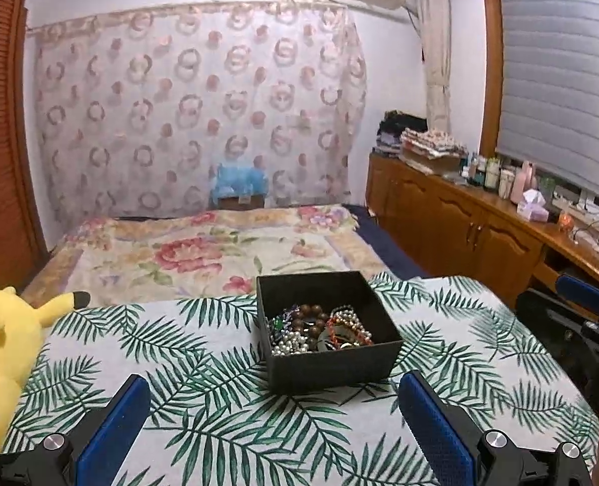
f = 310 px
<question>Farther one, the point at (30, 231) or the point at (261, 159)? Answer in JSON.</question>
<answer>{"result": "point at (261, 159)"}</answer>
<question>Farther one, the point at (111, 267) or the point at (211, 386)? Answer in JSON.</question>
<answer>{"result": "point at (111, 267)"}</answer>
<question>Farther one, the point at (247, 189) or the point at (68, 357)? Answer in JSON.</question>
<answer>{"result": "point at (247, 189)"}</answer>
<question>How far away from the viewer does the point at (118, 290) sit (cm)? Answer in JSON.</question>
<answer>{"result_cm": 85.6}</answer>
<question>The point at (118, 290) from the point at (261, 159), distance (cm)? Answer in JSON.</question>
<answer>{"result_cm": 147.9}</answer>
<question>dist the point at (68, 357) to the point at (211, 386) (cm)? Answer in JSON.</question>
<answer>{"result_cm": 18.5}</answer>
